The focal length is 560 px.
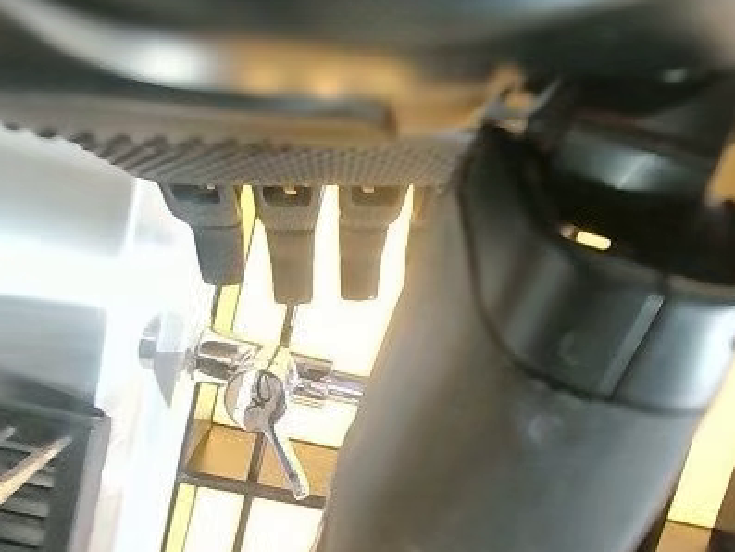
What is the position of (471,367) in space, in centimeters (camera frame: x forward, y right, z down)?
(5.1, 0.9, 0.8)

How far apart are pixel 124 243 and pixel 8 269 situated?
7.2 cm

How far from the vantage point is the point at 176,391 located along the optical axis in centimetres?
37.2

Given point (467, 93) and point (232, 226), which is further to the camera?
point (232, 226)

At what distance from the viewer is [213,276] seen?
0.487 ft

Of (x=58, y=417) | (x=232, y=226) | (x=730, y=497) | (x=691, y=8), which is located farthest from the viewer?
(x=730, y=497)

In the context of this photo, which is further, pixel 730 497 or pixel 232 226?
pixel 730 497

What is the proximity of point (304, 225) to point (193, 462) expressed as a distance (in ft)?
1.268

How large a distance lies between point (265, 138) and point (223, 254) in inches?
3.14

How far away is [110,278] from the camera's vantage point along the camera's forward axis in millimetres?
344

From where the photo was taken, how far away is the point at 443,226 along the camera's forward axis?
55 mm

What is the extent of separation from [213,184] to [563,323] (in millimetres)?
70

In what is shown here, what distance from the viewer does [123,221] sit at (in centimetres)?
34.2

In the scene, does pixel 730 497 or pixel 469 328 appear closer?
pixel 469 328

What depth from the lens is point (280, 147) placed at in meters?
0.073

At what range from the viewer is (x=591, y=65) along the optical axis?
51 mm

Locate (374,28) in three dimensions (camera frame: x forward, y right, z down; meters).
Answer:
(0.050, 0.000, -0.020)

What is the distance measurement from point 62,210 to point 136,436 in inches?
5.80

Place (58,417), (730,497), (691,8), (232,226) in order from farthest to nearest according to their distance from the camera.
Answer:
(730,497) → (58,417) → (232,226) → (691,8)

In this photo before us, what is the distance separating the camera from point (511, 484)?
51mm

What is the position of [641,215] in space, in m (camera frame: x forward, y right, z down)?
(0.055, 0.026, -0.005)

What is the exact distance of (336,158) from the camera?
0.080m

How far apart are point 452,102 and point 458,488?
3.7 cm
